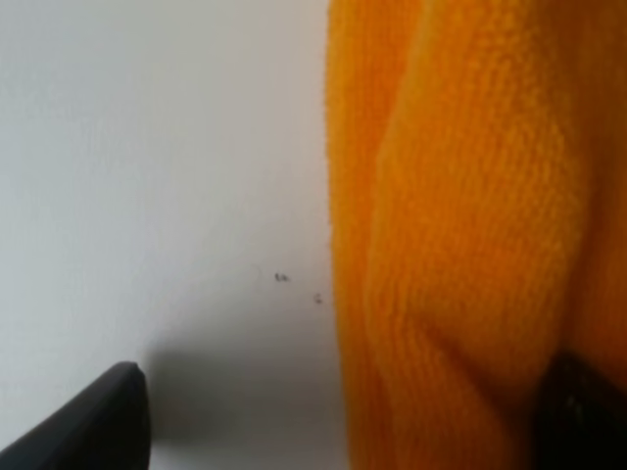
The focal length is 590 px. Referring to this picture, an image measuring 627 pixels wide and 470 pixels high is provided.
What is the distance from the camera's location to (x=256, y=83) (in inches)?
4.56

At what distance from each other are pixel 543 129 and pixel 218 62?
2.39 inches

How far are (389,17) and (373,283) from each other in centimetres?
4.6

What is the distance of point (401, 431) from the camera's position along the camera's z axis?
108 mm

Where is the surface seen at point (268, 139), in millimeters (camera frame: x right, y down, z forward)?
(-9, -18, 117)

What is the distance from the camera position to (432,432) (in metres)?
0.104

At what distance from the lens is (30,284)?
120mm

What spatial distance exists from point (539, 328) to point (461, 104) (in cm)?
4.0

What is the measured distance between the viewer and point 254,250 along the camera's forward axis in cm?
11.9

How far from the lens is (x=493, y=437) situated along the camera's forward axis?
0.103 meters

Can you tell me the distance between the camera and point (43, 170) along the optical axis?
118 mm

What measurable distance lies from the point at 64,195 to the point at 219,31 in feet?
0.145

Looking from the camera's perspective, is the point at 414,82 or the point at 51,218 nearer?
the point at 414,82

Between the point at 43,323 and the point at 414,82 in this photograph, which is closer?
the point at 414,82

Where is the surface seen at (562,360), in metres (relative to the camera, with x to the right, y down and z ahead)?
(0.043, 0.022, 0.103)

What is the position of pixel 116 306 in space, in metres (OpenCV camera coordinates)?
(-0.040, 0.015, 0.120)

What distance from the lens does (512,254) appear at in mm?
96

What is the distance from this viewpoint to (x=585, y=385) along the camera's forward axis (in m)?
0.095

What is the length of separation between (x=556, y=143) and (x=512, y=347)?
3.4 cm

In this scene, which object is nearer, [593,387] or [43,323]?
[593,387]

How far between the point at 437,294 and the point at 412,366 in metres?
0.013
